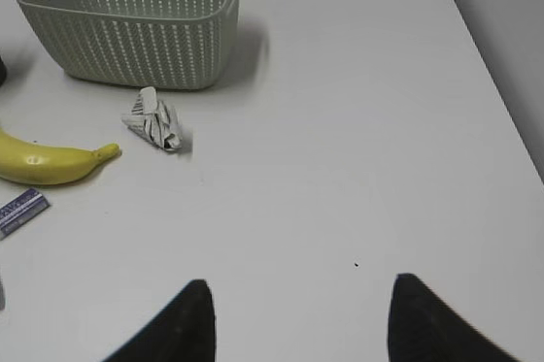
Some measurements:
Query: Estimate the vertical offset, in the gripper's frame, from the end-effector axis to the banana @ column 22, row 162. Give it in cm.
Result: down 5.2cm
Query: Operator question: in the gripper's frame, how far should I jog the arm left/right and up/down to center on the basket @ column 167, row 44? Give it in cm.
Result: left 12.1cm; up 3.3cm
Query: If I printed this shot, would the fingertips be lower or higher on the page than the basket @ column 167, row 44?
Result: lower
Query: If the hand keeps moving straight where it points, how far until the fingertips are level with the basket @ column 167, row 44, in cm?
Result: about 37.9cm
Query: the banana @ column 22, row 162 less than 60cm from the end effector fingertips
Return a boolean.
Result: true
